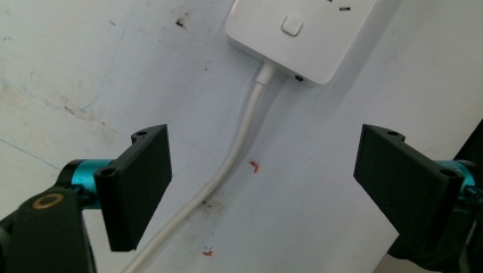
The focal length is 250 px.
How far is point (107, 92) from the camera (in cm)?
21.4
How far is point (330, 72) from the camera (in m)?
0.174
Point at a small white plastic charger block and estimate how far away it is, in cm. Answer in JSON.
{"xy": [295, 32], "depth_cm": 17.0}
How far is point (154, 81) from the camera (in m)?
0.211
